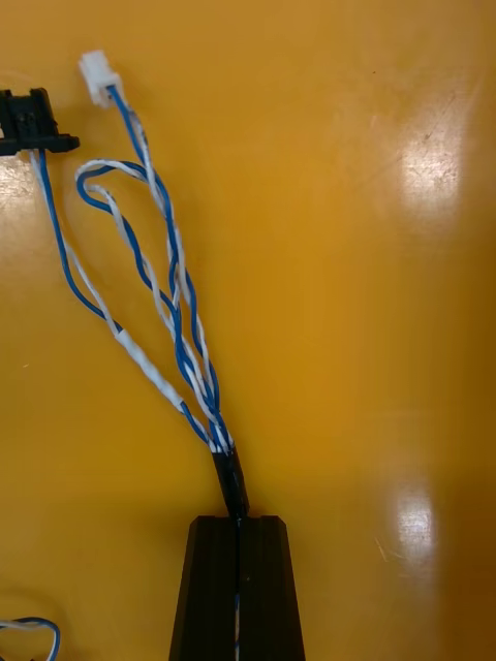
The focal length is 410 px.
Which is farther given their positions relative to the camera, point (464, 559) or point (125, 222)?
point (464, 559)

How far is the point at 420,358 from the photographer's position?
94 millimetres

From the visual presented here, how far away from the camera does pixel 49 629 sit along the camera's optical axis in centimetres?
10.7

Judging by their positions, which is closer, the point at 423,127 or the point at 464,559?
the point at 423,127

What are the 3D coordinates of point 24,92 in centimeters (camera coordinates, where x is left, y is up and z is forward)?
(4.2, 4.6, 7.8)

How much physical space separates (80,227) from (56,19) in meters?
0.038

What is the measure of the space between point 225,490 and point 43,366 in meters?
0.051

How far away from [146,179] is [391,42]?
5.5cm

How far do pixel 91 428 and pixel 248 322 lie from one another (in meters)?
0.044

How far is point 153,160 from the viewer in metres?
0.082

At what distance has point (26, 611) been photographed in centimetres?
10.6

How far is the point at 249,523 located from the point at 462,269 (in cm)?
7.5

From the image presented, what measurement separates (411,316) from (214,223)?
1.91 inches

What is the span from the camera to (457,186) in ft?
0.281

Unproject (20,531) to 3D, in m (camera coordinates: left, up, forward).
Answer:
(0.055, -0.050, 0.101)

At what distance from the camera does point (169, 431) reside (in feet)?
0.313

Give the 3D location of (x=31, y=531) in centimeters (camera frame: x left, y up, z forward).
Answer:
(5.2, -5.0, 10.1)

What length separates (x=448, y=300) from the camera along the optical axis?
91mm

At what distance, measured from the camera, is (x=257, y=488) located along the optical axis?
0.100 metres

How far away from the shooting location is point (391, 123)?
8.2cm
